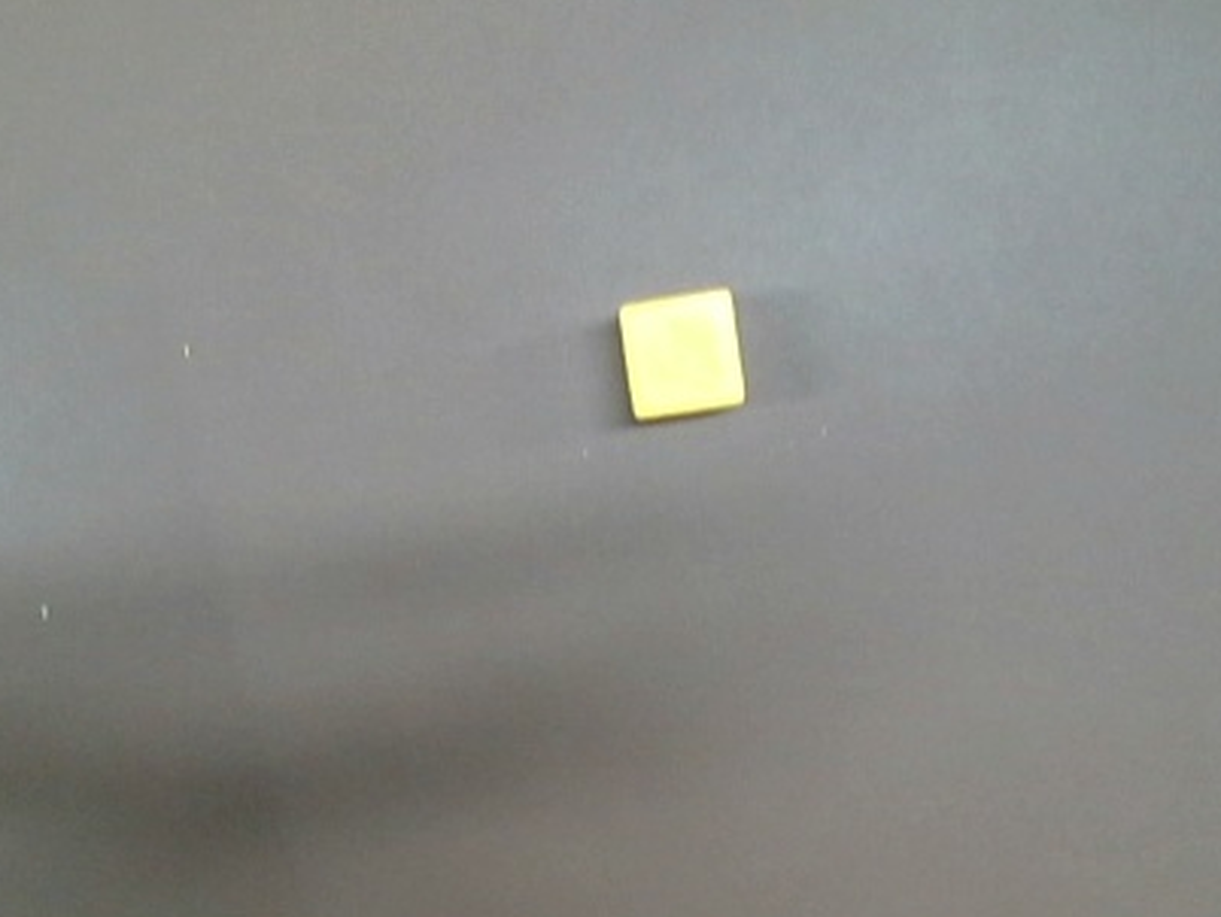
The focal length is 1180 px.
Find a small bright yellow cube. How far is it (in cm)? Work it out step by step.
Pixel: (681, 341)
Edge pixels: (673, 295), (692, 415)
Size in the image = √((692 − 673)² + (415 − 295)²) = 121 px
Physical size ≈ 5.5 cm
Depth = focal length × physical size ÷ size in the image = 1180 × 5.5 ÷ 121 = 53.6 cm
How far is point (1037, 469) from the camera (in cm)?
56.4
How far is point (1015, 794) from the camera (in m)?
0.591
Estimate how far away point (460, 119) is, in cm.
54.9
